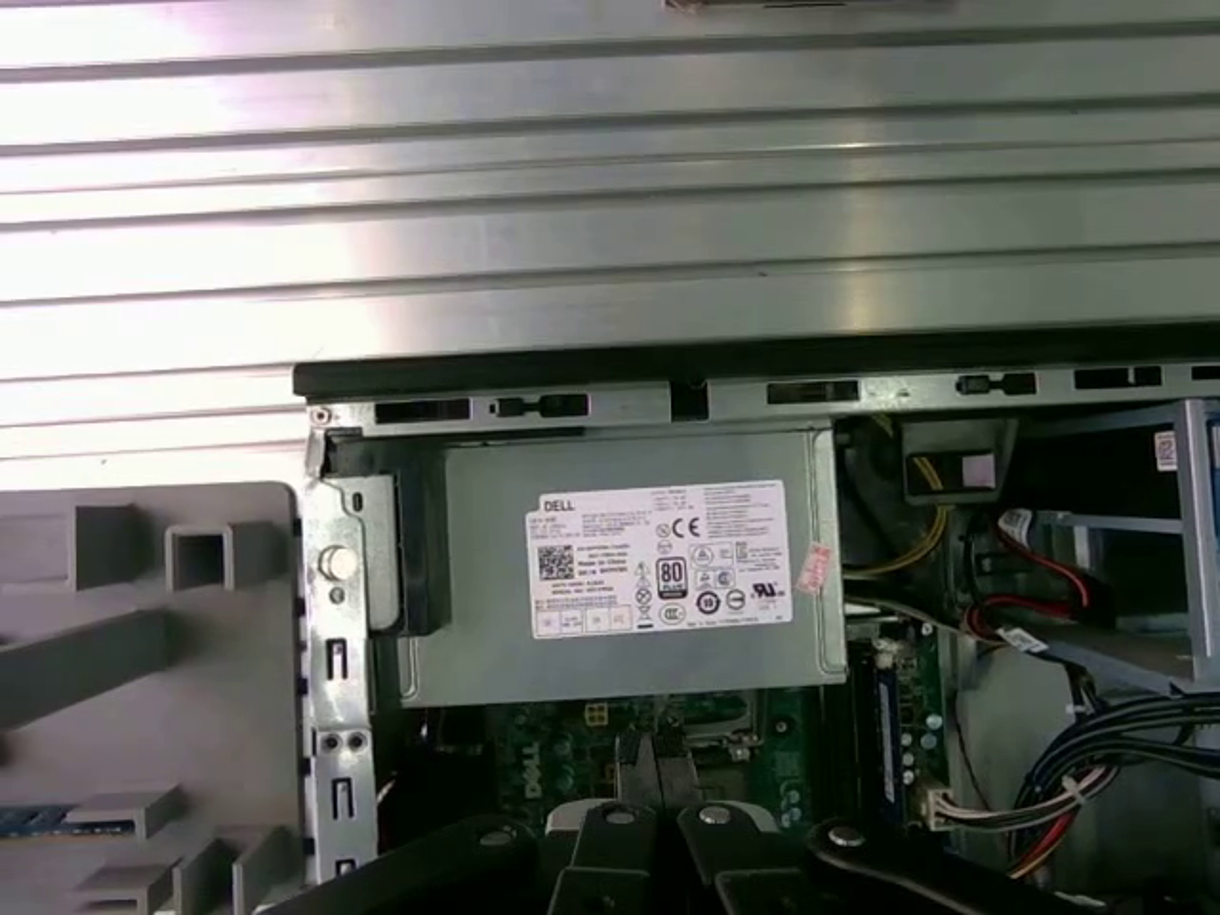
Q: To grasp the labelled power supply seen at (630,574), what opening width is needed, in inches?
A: Close to 3.0 in.
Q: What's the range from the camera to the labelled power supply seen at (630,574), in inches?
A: Around 8.8 in.
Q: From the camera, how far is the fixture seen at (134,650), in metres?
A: Roughly 0.345 m.
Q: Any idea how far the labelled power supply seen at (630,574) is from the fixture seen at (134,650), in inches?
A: About 10.3 in.
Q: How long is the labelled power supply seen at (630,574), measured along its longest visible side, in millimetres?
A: Approximately 130 mm.
